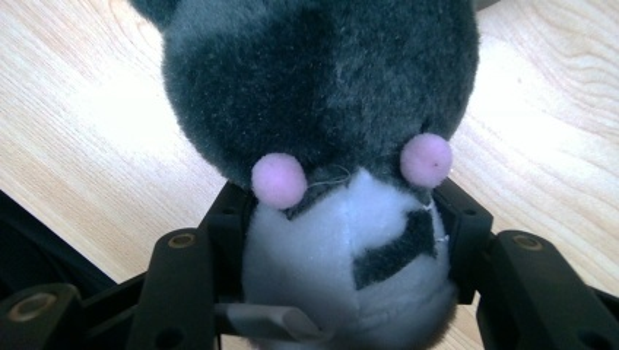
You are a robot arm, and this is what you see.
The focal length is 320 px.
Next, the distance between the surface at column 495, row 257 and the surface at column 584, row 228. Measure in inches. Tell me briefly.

Estimated: 6.9 inches.

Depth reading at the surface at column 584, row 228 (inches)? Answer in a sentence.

It's 7.5 inches away.

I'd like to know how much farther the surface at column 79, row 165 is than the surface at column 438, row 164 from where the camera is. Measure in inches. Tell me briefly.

Around 5.1 inches deeper.

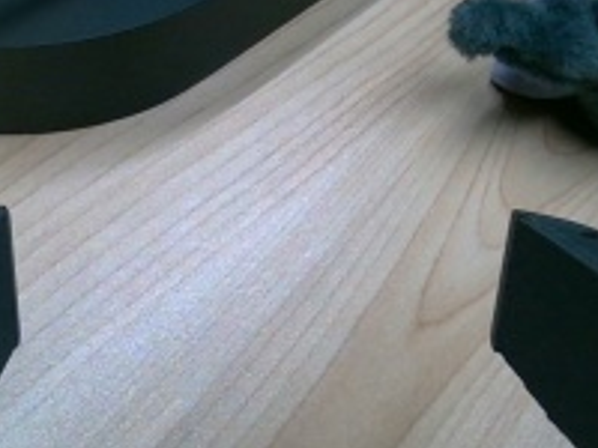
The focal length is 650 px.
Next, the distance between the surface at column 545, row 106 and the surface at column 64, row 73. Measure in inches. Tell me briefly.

Estimated: 5.7 inches.

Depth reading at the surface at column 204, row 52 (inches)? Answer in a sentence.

It's 7.5 inches away.

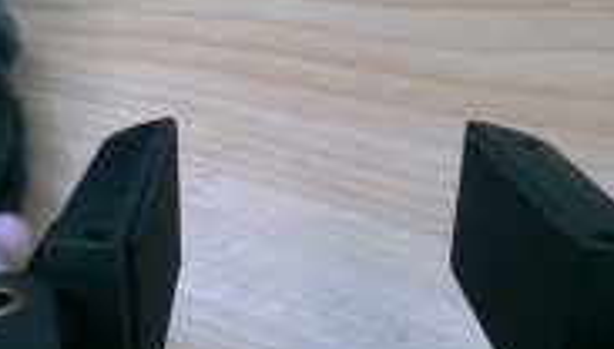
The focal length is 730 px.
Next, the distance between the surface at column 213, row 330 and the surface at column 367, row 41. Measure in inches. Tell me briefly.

Estimated: 3.4 inches.

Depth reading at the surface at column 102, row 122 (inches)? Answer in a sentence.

It's 6.8 inches away.

